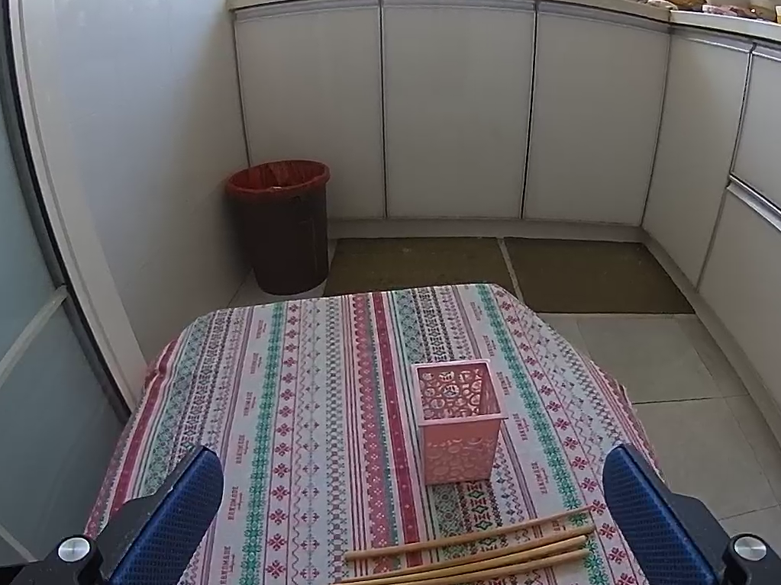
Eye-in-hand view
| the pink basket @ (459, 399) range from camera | 0.456 m. |
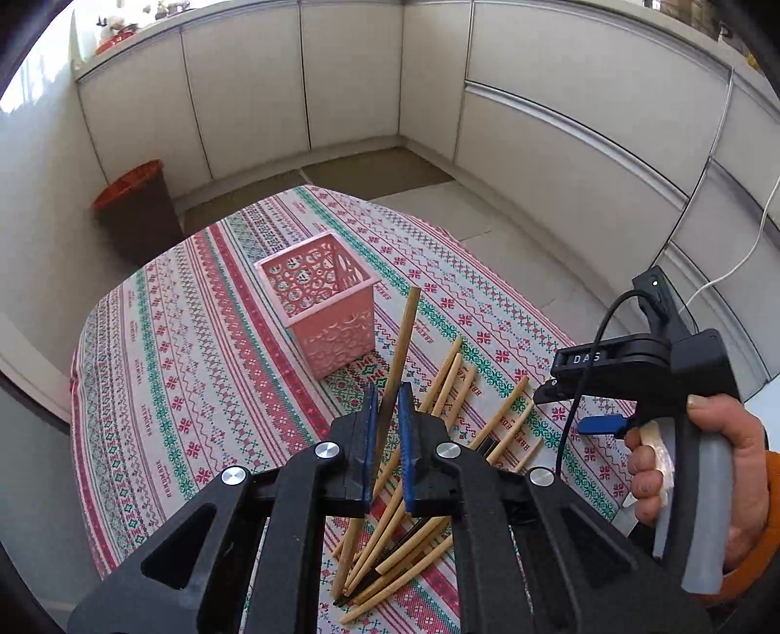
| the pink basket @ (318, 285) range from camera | 0.271 m. |
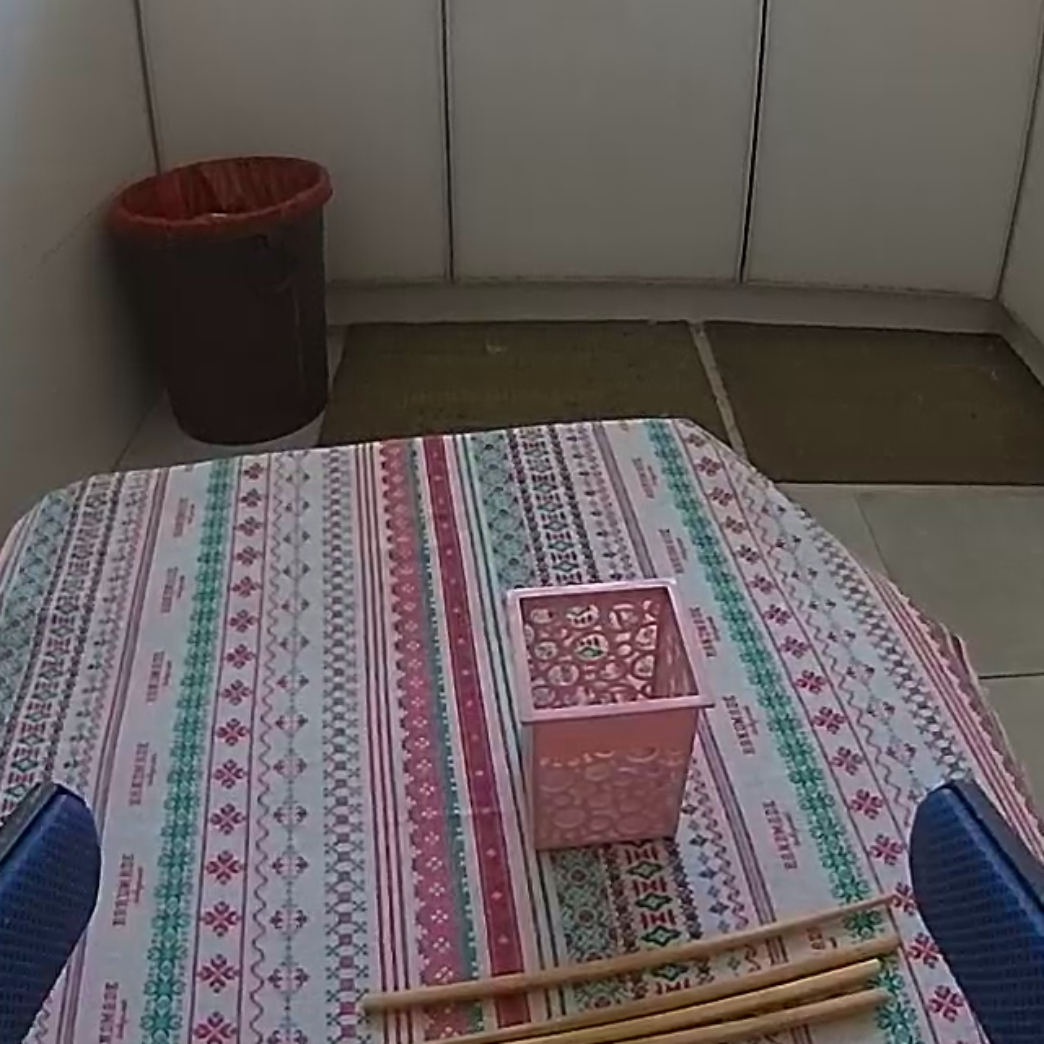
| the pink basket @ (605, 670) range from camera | 0.460 m. |
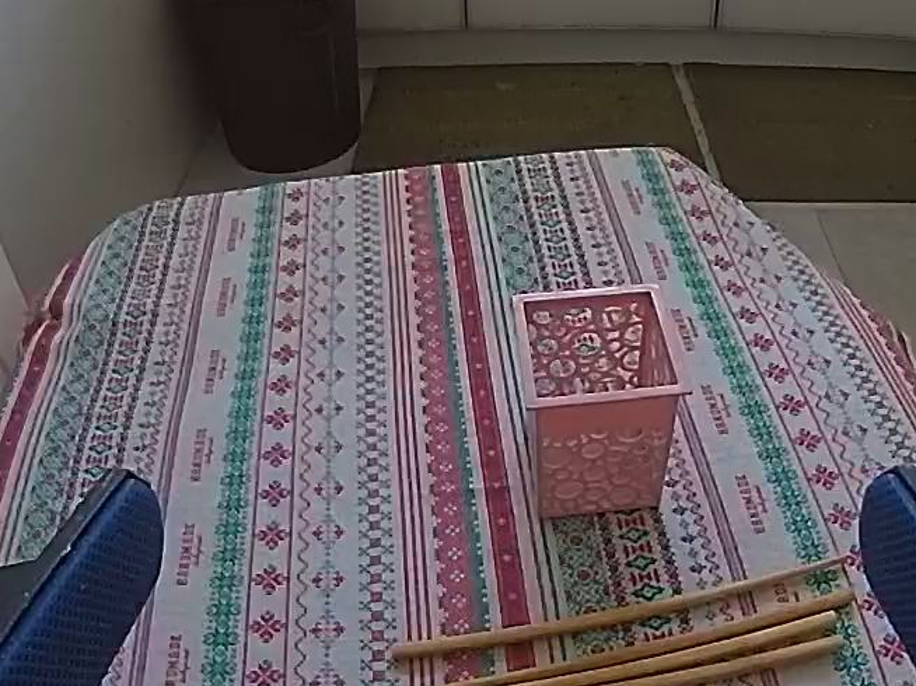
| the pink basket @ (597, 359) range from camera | 0.459 m. |
